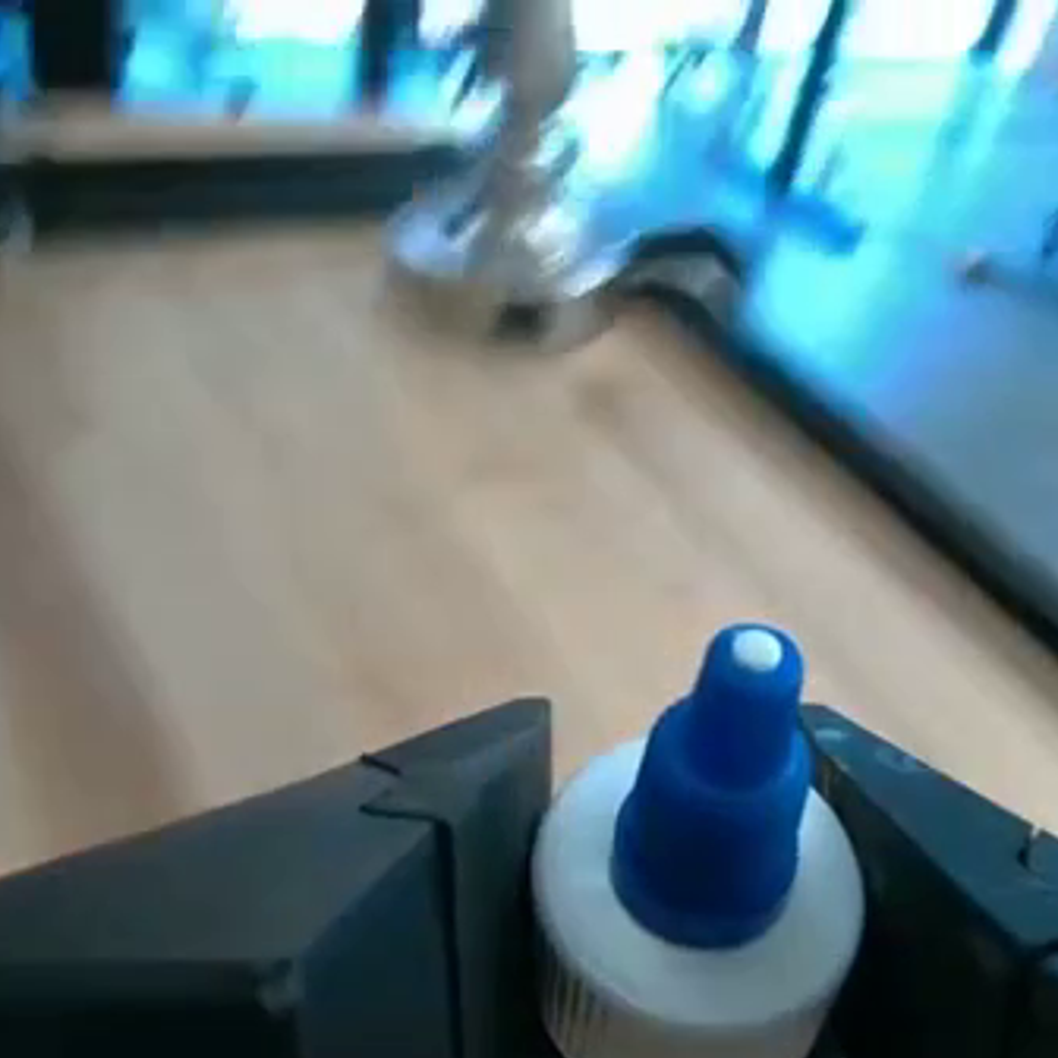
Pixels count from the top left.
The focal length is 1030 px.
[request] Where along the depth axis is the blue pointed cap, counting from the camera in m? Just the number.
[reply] 0.069
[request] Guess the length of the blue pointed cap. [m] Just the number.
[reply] 0.023
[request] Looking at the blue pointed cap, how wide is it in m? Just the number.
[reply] 0.012
